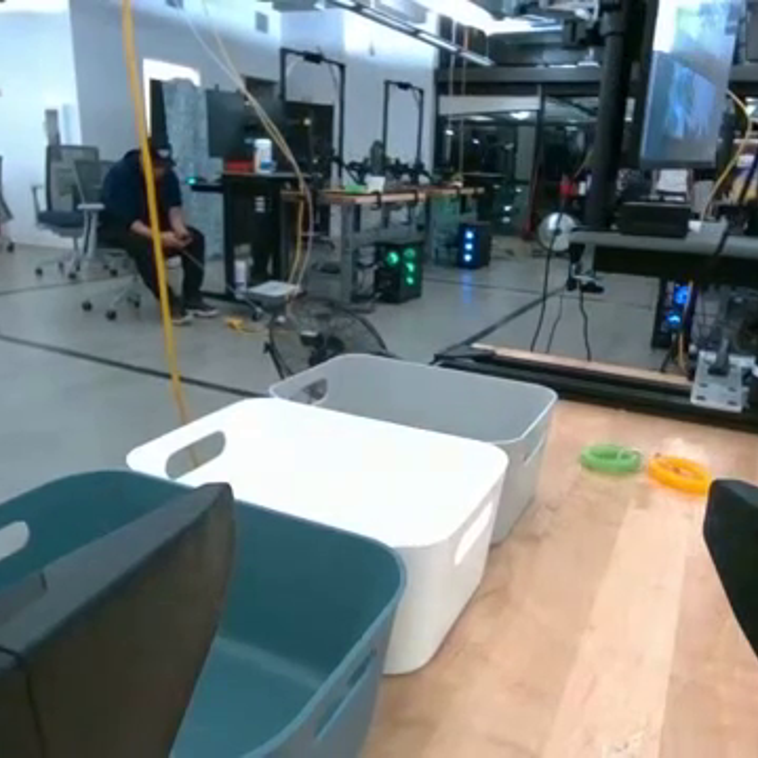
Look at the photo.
Are my fingertips within 0.2 m of the white bin near 392,483? (Y/N) Answer: N
How far is the teal bin near 285,691 laterally from where the fingertips are? Reply in plain English. Answer: Approximately 0.066 m left.
Looking through the wrist camera, do I go up or down to face the teal bin near 285,691 head-on? Reply in plain English. Answer: Needs to go down.
In the direction the gripper is pointing, how far off is the teal bin near 285,691? Reply in plain English. Answer: 0.157 m in the pointing direction.
